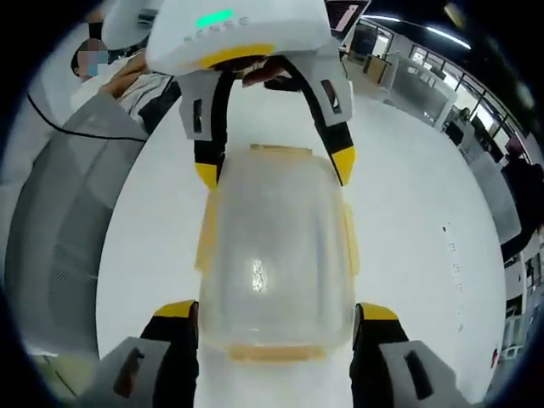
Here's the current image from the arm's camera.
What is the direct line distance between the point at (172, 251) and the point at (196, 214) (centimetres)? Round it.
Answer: 6
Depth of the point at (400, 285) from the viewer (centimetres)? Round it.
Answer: 18
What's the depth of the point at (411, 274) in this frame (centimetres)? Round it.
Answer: 19
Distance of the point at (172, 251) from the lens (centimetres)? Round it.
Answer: 19
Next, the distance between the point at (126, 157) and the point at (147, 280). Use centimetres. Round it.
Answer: 24
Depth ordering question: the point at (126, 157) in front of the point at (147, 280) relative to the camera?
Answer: no
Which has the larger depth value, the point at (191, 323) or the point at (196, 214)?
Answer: point at (196, 214)
